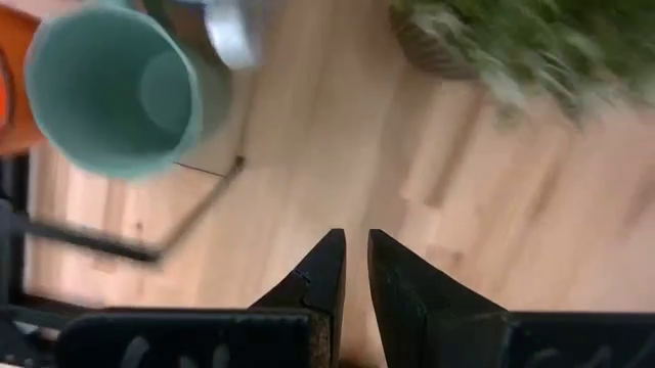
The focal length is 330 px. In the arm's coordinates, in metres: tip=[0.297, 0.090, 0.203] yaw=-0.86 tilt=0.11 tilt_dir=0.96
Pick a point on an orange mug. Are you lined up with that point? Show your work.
Orange mug: pixel (22, 136)
Going straight down, the gripper lands at: (347, 153)
Error right in the picture ≈ -0.177 m
Error up in the picture ≈ 0.031 m
Picture right, in the arm's axes = (cos(yaw), sin(yaw)) = (cos(-0.86), sin(-0.86)) = (0.652, -0.758)
Picture up, in the arm's axes = (-sin(yaw), cos(yaw)) = (0.758, 0.652)
Move = error right · picture right + error up · picture up = -0.177 · (0.652, -0.758) + 0.031 · (0.758, 0.652) = (-0.092, 0.154) m
Goal = tip + move = (0.297, 0.090) + (-0.092, 0.154) = (0.205, 0.244) m
Length of the move = √((-0.092)² + 0.154²) = 0.179 m
Lined up (within 0.02 m)? 0.179 ≥ 0.02, so no
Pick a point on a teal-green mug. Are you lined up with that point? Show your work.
Teal-green mug: pixel (128, 95)
Going straight down, the gripper lands at: (347, 153)
Error right in the picture ≈ -0.156 m
Error up in the picture ≈ 0.054 m
Picture right, in the arm's axes = (cos(yaw), sin(yaw)) = (cos(-0.86), sin(-0.86)) = (0.652, -0.758)
Picture up, in the arm's axes = (-sin(yaw), cos(yaw)) = (0.758, 0.652)
Move = error right · picture right + error up · picture up = -0.156 · (0.652, -0.758) + 0.054 · (0.758, 0.652) = (-0.061, 0.153) m
Goal = tip + move = (0.297, 0.090) + (-0.061, 0.153) = (0.236, 0.243) m
Length of the move = √((-0.061)² + 0.153²) = 0.165 m
Lined up (within 0.02 m)? 0.165 ≥ 0.02, so no
